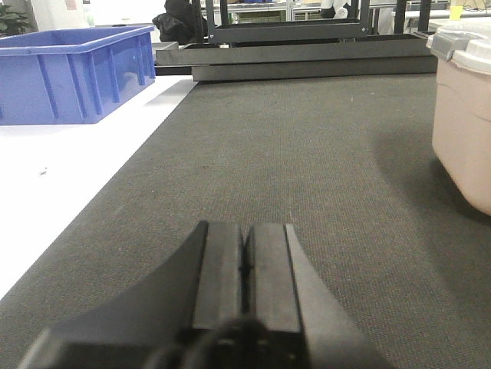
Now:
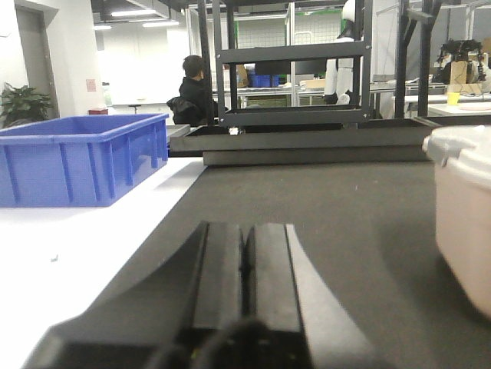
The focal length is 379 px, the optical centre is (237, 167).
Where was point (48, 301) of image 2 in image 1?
[39, 210]
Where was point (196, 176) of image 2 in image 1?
[185, 93]
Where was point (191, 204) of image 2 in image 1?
[181, 120]
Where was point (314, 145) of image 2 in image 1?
[309, 58]
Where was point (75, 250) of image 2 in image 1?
[64, 164]
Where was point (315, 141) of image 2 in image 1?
[311, 54]
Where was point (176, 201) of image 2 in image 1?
[165, 116]
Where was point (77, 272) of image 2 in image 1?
[67, 183]
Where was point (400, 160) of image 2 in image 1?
[398, 72]
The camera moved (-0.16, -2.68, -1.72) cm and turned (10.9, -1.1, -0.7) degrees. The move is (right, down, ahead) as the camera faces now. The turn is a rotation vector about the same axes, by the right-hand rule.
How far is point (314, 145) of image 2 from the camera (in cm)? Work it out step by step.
Match in image 1: (309, 58)
Lens distortion: small
Without the rotation = (309, 58) rotated by (-10.9, 1.1, 0.7) degrees = (315, 134)
Disparity in y = 134 - 145 = -11 px
Pixels from centre = 134 - 167 = -33 px
Depth = (focal length · move down - pixels from centre · move ahead) / disparity = (379 · (-2.68) - (-33) · (-1.72)) / (-11) = (-1015.72 - 56.76) / (-11) = -1072.48 / (-11) = 97.5 cm
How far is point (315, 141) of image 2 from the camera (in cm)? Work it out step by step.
Match in image 1: (311, 54)
Lens distortion: small
Without the rotation = (311, 54) rotated by (-10.9, 1.1, 0.7) degrees = (317, 130)
Disparity in y = 130 - 141 = -11 px
Pixels from centre = 130 - 167 = -37 px
Depth = (focal length · move down - pixels from centre · move ahead) / disparity = (379 · (-2.68) - (-37) · (-1.72)) / (-11) = (-1015.72 - 63.64) / (-11) = -1079.36 / (-11) = 98.1 cm
